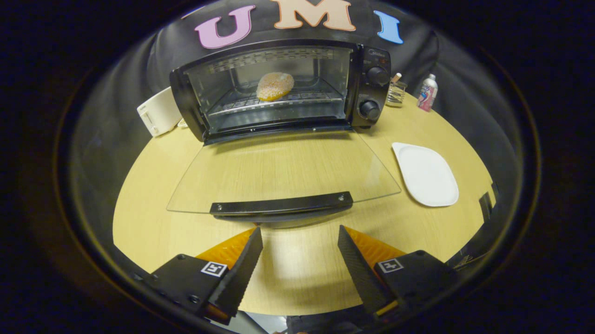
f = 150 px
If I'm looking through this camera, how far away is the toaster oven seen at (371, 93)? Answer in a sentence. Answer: The distance between the camera and the toaster oven seen at (371, 93) comes out to 18.5 cm.
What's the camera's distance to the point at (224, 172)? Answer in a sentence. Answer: From the lens, the point at (224, 172) is about 20.6 cm away.
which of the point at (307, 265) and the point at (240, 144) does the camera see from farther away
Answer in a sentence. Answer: Comparing the point at (240, 144) and the point at (307, 265), the more distant object is the point at (240, 144).
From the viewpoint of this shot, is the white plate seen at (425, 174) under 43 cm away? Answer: Yep
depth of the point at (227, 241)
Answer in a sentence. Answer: The range from the camera to the point at (227, 241) is 10.3 cm.
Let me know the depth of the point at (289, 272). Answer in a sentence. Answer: The point at (289, 272) sits 12.1 cm from the camera.
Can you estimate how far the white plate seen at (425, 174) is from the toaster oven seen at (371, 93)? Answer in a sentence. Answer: The distance of the toaster oven seen at (371, 93) from the white plate seen at (425, 174) is about 17.6 cm.
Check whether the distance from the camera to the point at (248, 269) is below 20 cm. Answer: Yep
